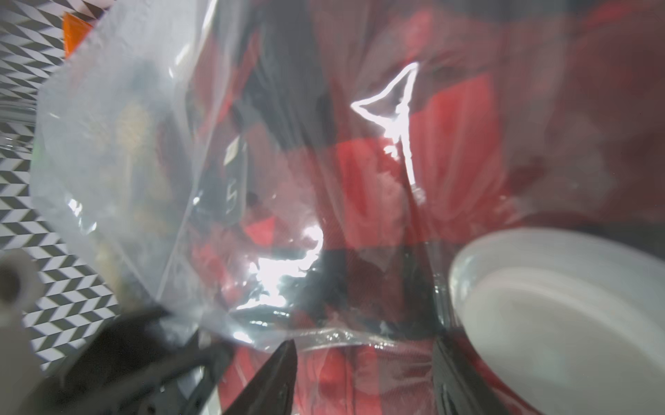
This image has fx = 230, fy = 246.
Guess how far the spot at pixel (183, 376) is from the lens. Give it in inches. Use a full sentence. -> The distance from the camera to the spot at pixel (183, 376) comes out to 5.1 inches.
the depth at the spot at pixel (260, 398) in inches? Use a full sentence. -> From the viewpoint of this photo, the spot at pixel (260, 398) is 2.5 inches away.
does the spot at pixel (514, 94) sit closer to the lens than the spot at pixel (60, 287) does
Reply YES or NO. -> YES
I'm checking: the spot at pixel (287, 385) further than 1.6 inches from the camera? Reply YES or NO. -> YES
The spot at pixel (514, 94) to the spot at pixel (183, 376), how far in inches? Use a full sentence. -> The distance separating the spot at pixel (514, 94) and the spot at pixel (183, 376) is roughly 7.5 inches.
